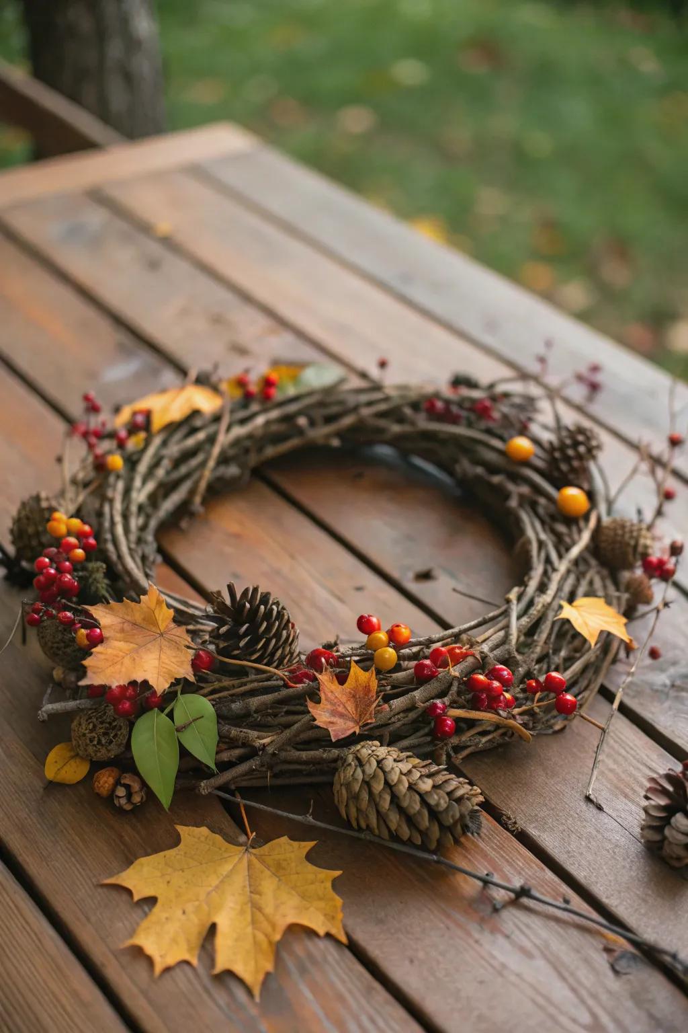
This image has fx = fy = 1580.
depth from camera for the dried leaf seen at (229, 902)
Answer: Roughly 75.1 centimeters.
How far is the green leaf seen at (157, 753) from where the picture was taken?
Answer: Roughly 78.5 centimeters.
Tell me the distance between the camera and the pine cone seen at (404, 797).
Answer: Depth: 75.9 centimeters.
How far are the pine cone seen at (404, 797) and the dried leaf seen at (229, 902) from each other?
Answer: It comes to 9.7 centimeters.
